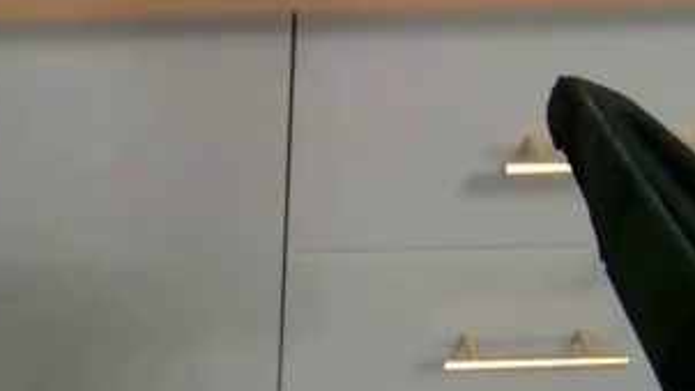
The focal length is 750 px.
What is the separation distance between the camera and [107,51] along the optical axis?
1.137 feet

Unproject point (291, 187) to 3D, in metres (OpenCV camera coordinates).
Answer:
(-0.036, -0.005, 0.450)

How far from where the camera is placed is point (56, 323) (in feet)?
1.79

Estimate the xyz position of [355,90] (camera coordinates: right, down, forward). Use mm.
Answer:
(2, -56, 396)

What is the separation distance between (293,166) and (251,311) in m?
0.17

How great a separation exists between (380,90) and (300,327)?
25.2 cm

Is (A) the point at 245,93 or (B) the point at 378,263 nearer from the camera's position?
(A) the point at 245,93

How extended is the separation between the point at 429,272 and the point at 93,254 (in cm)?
23.3

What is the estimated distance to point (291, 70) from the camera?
0.38 m

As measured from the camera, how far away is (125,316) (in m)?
0.55

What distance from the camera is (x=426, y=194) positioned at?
47.3 centimetres

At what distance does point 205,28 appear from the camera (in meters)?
0.35

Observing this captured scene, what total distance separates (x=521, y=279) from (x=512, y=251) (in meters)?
0.04

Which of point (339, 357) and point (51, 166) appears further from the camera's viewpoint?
point (339, 357)

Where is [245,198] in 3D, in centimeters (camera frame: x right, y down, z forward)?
(-6.4, 0.2, 45.3)

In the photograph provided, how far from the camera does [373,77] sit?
0.39 meters

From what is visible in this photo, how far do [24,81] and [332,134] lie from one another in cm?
16.9

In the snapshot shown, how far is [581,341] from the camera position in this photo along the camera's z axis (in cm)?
64.6

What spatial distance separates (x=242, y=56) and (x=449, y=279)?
0.846ft

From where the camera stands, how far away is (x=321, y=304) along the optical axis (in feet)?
1.85

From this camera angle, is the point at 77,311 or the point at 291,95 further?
the point at 77,311
